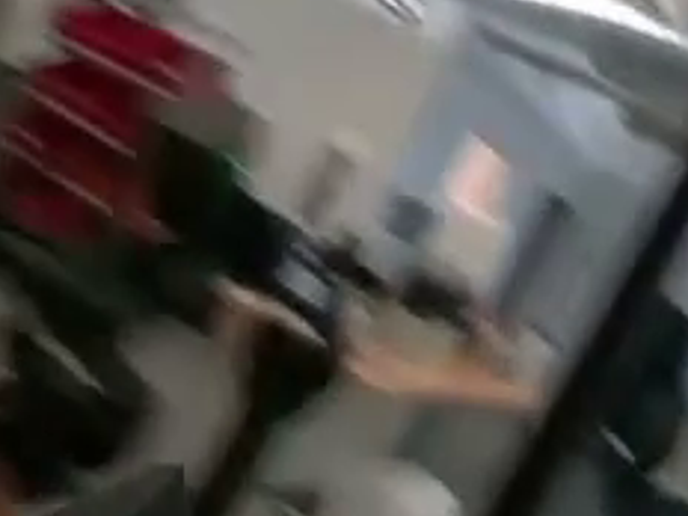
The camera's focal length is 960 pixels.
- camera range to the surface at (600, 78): 145.5 in
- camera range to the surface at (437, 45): 152.6 in
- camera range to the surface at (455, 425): 147.4 in
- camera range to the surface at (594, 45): 145.2 in
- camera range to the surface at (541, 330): 141.3 in
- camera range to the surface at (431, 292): 114.3 in
